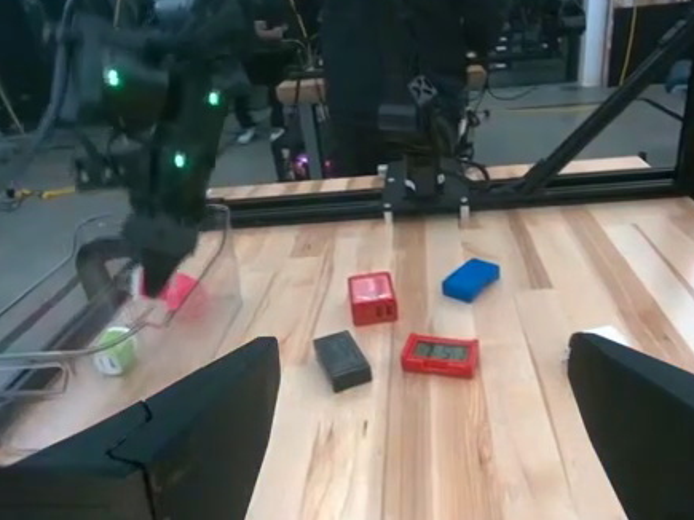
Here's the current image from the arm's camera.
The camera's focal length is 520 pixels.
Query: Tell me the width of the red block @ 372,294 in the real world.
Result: My estimate is 4.5 centimetres.
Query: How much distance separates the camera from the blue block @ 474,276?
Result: It's 55.6 centimetres away.
